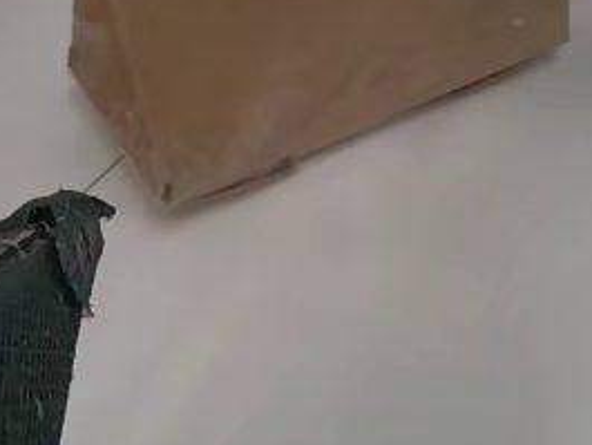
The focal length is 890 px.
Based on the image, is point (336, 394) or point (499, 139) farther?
point (499, 139)

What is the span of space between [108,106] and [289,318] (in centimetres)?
10.4

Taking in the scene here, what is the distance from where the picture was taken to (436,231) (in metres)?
0.327

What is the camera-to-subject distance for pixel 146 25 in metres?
0.294

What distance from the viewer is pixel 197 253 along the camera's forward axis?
12.74 inches

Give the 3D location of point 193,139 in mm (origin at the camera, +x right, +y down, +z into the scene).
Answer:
(-36, -29, 316)

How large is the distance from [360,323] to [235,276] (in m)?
0.048

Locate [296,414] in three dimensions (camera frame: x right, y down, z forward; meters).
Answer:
(0.000, 0.058, 0.275)

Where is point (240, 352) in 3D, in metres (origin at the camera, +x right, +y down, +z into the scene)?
(-0.018, 0.042, 0.293)

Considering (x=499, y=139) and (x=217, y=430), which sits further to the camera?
(x=499, y=139)

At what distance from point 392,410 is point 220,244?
0.091 meters

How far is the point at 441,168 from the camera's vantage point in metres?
0.350

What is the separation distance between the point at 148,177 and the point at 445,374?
12.3 cm

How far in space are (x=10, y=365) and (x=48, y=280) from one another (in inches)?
0.49

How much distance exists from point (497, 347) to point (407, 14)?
0.136 metres

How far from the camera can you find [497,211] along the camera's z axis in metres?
0.333

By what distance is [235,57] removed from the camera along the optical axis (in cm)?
31.5

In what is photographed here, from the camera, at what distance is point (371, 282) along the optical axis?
1.019 feet

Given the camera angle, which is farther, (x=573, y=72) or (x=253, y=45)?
(x=573, y=72)

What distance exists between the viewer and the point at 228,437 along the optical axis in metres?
0.270

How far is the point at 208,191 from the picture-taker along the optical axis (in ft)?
1.073
